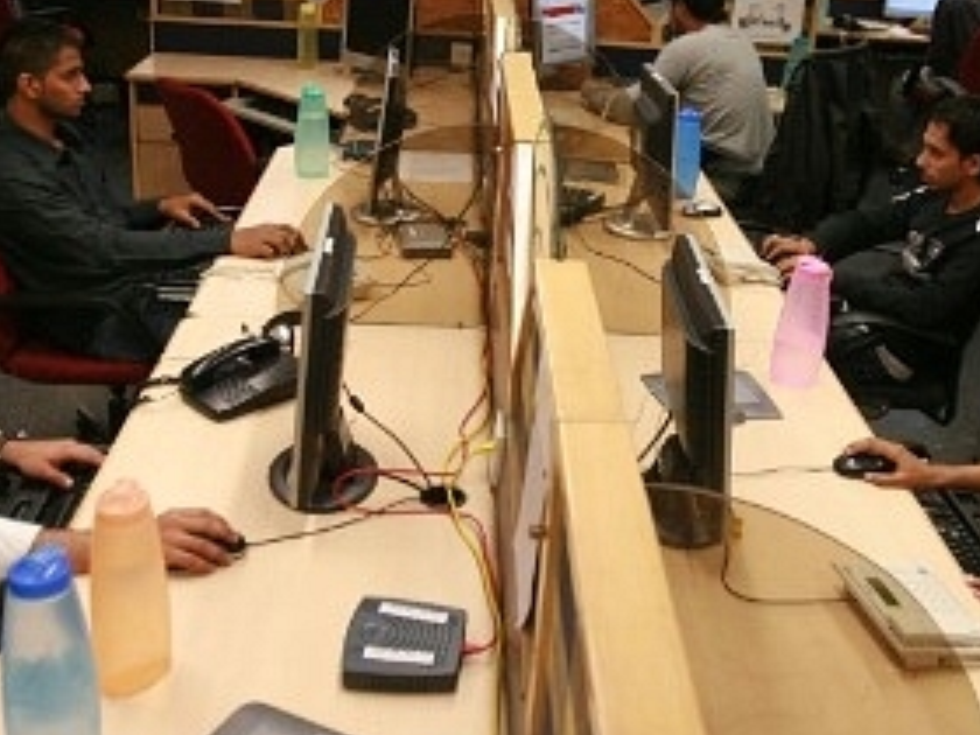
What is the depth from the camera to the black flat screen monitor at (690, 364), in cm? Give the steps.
Opposite edges: (690, 235), (685, 485)
Physical size parallel to the image plane: about 31.4 cm
Size in the image = sqrt((690 - 685)^2 + (485 - 235)^2) = 250 px
Focal length: about 1200 px
Depth = focal length * physical size / size in the image = 1200 * 31.4 / 250 = 150.7 cm
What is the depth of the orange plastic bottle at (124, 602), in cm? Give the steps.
Opposite edges: (123, 479), (134, 696)
Physical size parallel to the image plane: about 25.3 cm
Size in the image = sqrt((134 - 123)^2 + (696 - 479)^2) = 217 px
Depth = focal length * physical size / size in the image = 1200 * 25.3 / 217 = 139.9 cm
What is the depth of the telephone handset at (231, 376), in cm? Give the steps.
Opposite edges: (182, 398), (297, 358)
Physical size parallel to the image plane: about 21.5 cm
Size in the image = sqrt((297 - 182)^2 + (398 - 358)^2) = 122 px
Depth = focal length * physical size / size in the image = 1200 * 21.5 / 122 = 211.5 cm
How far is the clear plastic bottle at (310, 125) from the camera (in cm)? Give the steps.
Opposite edges: (312, 82), (312, 180)
Physical size parallel to the image plane: about 28.5 cm
Size in the image = 180 - 82 = 98 px
Depth = focal length * physical size / size in the image = 1200 * 28.5 / 98 = 349.0 cm
